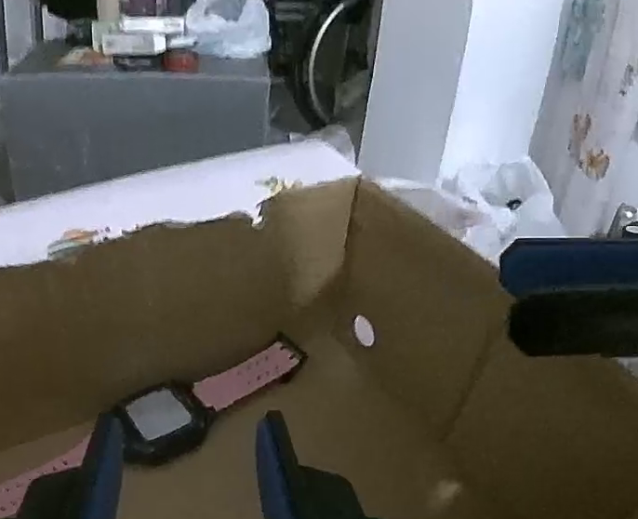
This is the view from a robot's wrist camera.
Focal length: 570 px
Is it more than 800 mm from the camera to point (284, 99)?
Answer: Yes.
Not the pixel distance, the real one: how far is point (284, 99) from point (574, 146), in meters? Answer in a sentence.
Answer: Point (284, 99) and point (574, 146) are 0.914 m apart.
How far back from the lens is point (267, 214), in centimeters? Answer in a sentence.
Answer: The depth of point (267, 214) is 28.3 cm.
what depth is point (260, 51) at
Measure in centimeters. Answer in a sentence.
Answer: Along the camera's viewing axis, point (260, 51) is 122.9 cm out.
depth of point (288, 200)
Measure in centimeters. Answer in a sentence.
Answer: The camera sees point (288, 200) at a depth of 28.8 cm.
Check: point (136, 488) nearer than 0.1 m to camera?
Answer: No.
